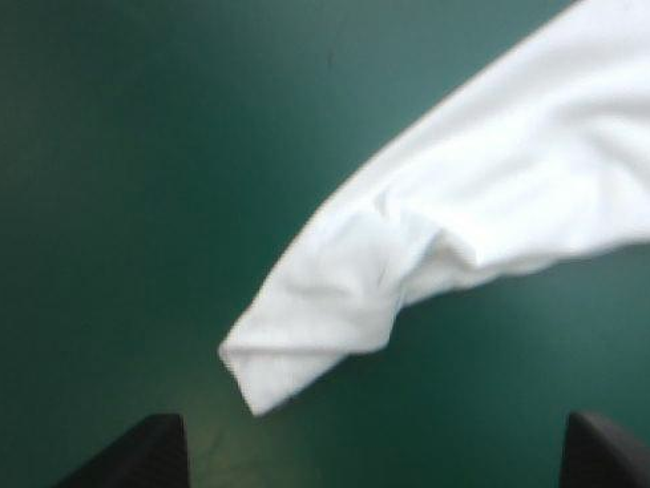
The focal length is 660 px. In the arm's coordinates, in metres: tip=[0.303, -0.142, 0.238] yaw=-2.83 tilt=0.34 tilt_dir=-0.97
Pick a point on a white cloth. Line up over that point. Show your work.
White cloth: pixel (642, 120)
Where the gripper would land: (414, 346)
Error right in the picture ≈ 0.088 m
Error up in the picture ≈ 0.085 m
Picture right, in the arm's axes = (cos(yaw), sin(yaw)) = (cos(-2.83), sin(-2.83)) = (-0.952, -0.307)
Picture up, in the arm's axes = (-sin(yaw), cos(yaw)) = (0.307, -0.952)
Move = error right × picture right + error up × picture up = 0.088 × (-0.952, -0.307) + 0.085 × (0.307, -0.952) = (-0.058, -0.108) m
Target = tip + move = (0.303, -0.142) + (-0.058, -0.108) = (0.245, -0.250) m
Distance to move = √((-0.058)² + (-0.108)²) = 0.123 m
Lined up already (within 0.02 m)? 0.123 ≥ 0.02, so no
